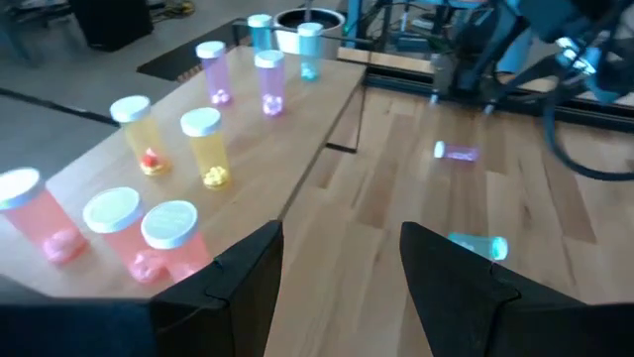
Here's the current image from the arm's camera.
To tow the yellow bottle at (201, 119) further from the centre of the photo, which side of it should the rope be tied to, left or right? Left
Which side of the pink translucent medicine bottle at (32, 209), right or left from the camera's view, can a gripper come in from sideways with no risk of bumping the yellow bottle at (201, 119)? Left
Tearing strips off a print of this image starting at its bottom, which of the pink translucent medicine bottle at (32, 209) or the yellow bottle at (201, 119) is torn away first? The pink translucent medicine bottle
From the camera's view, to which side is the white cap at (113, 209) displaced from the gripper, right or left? Left
